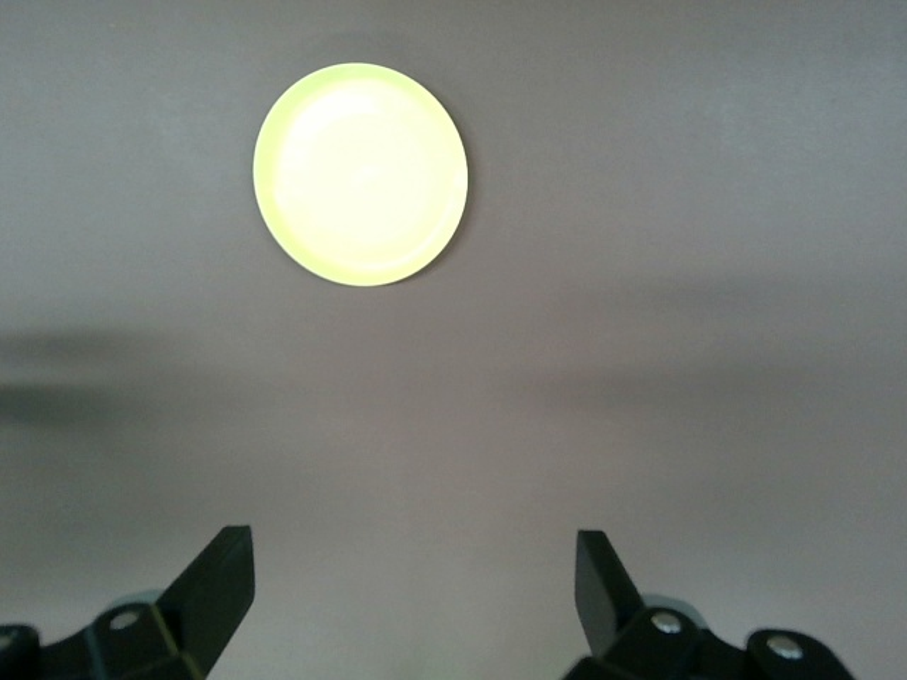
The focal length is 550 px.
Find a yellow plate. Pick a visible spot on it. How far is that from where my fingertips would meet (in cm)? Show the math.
Where the fingertips would meet: pixel (421, 541), depth ≈ 16.4 cm
Yellow plate: pixel (362, 173), depth ≈ 48.0 cm
Ahead = object depth - fingertip depth = 48.0 - 16.4 = 31.6 cm
Right of the fingertips ≈ -7.3 cm
Down from the fingertips ≈ -20.8 cm
Total distance = √(ahead² + right² + down²) = √(31.6² + (-7.3)² + (-20.8)²) = 38.5 cm
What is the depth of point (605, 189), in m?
0.484
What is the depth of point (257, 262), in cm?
50.8
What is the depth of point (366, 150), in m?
0.475
